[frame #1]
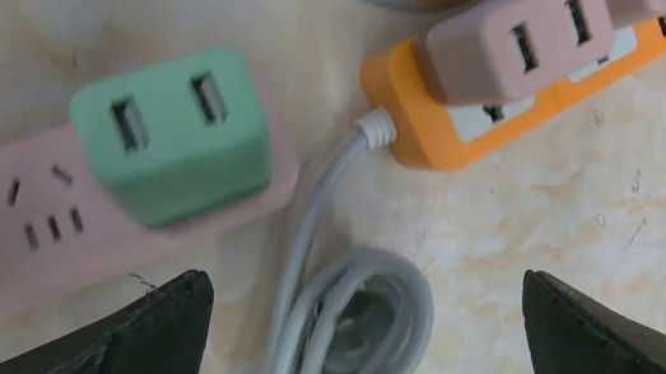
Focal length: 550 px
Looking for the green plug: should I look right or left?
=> left
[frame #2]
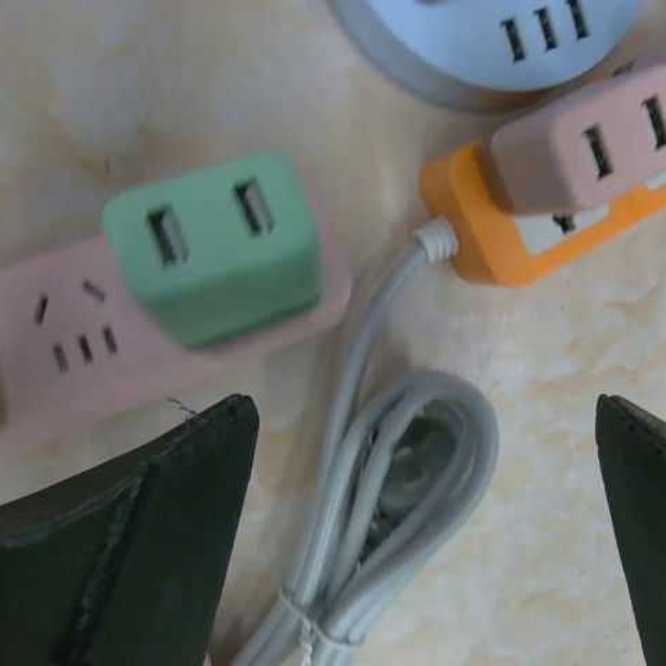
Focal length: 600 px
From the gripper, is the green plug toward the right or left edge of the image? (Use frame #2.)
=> left
